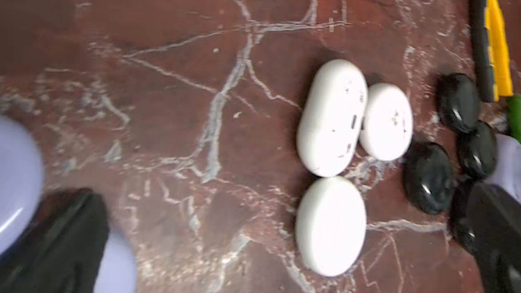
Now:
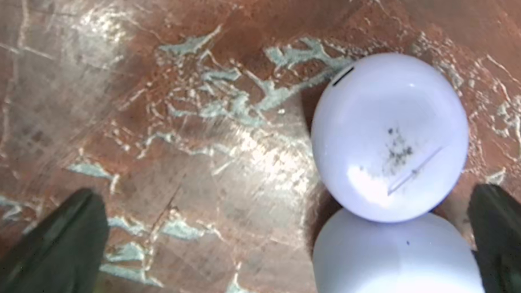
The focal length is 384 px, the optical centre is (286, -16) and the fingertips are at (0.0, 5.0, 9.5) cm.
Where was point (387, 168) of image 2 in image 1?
out of view
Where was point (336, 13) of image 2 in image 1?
out of view
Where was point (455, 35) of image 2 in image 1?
[2, 71]
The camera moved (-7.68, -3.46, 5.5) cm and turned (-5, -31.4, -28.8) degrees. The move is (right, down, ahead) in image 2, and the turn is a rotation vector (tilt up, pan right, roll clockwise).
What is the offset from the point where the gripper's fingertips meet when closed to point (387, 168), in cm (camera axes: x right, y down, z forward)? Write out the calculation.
In image 1: out of view, so can't triangulate
Depth by eye ≈ 11.4 cm
Right of the camera ≈ 3.0 cm
Down from the camera ≈ 5.1 cm
From the fingertips = (right, down, depth) − fingertips = (3.0, 5.1, 11.4) − (0.0, 5.0, 9.5) = (3.0, 0.1, 1.9) cm
Between the fingers? no
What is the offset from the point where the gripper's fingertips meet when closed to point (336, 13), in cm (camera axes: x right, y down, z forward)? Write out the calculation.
In image 1: out of view, so can't triangulate
Depth by eye ≈ 12.7 cm
Right of the camera = (x − centre x) × depth / focal length = (336 − 286) × 12.7 / 384 = 1.7 cm
Down from the camera = (y − centre y) × depth / focal length = (13 − (-16)) × 12.7 / 384 = 1.0 cm
From the fingertips = (right, down, depth) − fingertips = (1.7, 1.0, 12.7) − (0.0, 5.0, 9.5) = (1.7, -4.0, 3.2) cm
Between the fingers? no
